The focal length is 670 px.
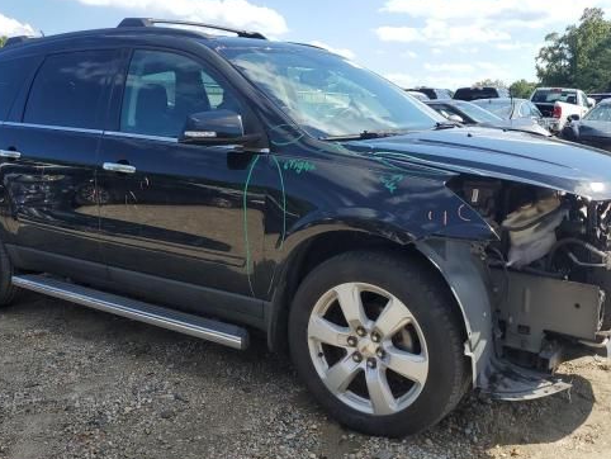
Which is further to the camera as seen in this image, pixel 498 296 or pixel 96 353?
pixel 96 353

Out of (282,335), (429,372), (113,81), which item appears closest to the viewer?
(429,372)

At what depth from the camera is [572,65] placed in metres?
69.7

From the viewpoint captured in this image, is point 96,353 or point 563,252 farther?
point 96,353

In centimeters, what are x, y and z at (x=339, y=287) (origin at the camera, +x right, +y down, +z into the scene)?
(15, 27, 306)

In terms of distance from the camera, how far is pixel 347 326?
315 centimetres

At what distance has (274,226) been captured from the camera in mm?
3259

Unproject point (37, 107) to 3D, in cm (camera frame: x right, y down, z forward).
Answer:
(-182, -83, 450)

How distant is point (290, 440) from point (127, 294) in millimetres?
1666

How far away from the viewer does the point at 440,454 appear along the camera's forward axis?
117 inches

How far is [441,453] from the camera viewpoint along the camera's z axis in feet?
9.82

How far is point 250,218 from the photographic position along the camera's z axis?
3335mm

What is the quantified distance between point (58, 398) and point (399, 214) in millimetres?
2091

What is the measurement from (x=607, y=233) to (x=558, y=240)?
0.22 metres

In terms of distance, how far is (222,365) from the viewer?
3.92 m

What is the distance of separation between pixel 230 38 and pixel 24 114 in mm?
1648

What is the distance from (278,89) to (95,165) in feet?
4.04

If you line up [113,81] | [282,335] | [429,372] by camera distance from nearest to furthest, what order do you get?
[429,372] → [282,335] → [113,81]

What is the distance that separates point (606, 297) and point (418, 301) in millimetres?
842

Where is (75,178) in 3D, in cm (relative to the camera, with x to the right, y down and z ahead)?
(-142, -32, 408)

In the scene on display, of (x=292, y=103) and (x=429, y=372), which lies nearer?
(x=429, y=372)

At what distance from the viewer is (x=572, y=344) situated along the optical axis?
3079 mm

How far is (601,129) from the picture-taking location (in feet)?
45.1
